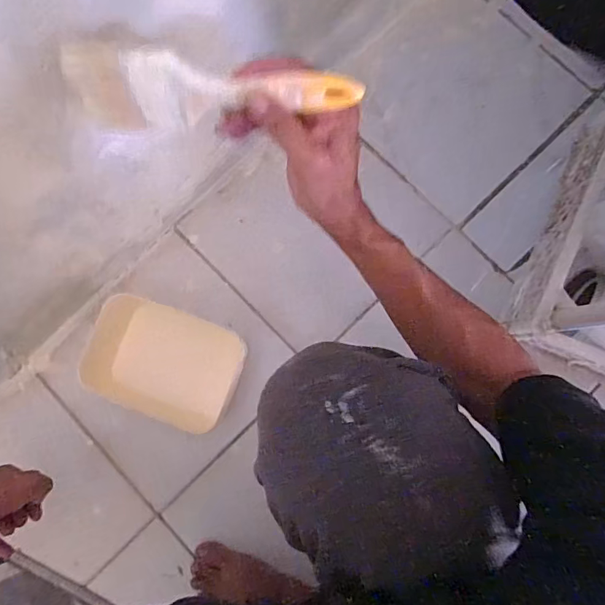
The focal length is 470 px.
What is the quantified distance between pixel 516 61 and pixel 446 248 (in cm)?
29.9

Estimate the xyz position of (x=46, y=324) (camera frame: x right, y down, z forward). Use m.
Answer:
(-0.362, 0.031, 0.672)

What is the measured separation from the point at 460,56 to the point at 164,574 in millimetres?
835

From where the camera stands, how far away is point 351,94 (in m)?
0.320

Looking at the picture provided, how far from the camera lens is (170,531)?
650mm

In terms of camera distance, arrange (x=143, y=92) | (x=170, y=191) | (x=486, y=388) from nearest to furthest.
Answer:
(x=143, y=92) < (x=486, y=388) < (x=170, y=191)

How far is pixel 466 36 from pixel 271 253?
425 millimetres

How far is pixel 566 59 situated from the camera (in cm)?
68.5

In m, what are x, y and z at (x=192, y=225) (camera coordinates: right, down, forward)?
(-0.164, -0.115, 0.706)

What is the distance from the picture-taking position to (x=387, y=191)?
2.230 ft

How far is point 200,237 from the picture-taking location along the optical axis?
70.2 centimetres

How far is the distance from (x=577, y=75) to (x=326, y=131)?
0.550 metres

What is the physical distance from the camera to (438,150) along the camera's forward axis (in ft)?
2.267

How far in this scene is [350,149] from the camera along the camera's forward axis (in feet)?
1.130

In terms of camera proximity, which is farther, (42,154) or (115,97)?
(42,154)

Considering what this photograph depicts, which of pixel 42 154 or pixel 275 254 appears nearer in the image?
pixel 42 154

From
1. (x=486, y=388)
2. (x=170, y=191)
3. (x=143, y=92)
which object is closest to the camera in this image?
(x=143, y=92)

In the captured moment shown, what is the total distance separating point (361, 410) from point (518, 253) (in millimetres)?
497

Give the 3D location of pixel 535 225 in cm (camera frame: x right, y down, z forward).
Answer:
(32.5, -10.7, 66.1)

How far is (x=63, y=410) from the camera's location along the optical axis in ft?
2.218

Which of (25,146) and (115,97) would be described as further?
(25,146)

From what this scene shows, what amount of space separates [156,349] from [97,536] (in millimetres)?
269

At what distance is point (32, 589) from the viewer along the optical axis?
2.094ft
